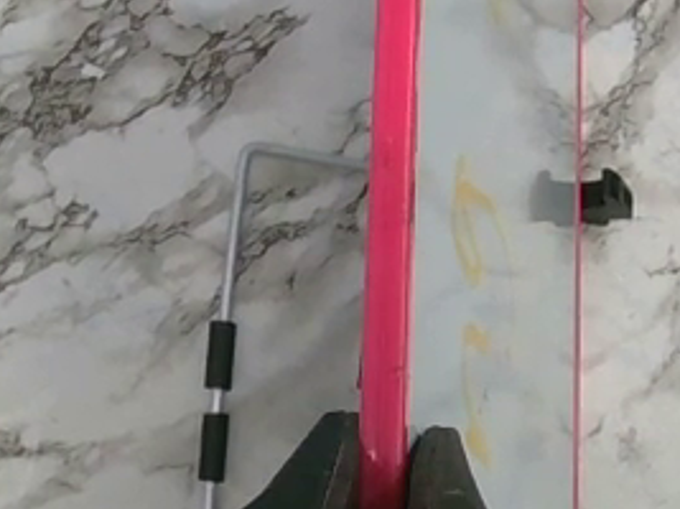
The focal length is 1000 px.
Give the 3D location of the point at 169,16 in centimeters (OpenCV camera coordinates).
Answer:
(-6.8, -9.6, 41.7)

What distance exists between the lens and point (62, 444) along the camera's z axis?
37.0cm

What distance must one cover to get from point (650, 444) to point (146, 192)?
244 mm

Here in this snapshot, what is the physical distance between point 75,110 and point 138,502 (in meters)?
0.152

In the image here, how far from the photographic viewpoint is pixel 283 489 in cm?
11.0

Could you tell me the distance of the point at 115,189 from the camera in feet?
1.300

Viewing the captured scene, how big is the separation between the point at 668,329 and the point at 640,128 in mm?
97

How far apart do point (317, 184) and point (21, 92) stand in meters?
0.119

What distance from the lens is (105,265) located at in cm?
38.9

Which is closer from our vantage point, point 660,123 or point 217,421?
point 217,421

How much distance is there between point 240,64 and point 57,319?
12.8 centimetres

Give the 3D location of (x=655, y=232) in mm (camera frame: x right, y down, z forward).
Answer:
(148, -10, 460)

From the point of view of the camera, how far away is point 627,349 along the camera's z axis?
0.443 m

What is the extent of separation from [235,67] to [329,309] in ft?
0.350

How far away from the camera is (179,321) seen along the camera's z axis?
0.392m

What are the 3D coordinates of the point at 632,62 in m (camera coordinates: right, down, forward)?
(0.141, -0.092, 0.477)

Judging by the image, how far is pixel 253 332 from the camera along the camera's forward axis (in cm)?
39.8

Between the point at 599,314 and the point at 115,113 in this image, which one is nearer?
the point at 115,113

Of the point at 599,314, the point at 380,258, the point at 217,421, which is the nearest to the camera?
the point at 380,258

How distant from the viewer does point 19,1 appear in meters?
0.402

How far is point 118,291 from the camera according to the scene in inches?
15.27

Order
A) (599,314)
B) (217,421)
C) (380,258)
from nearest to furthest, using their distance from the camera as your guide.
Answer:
1. (380,258)
2. (217,421)
3. (599,314)
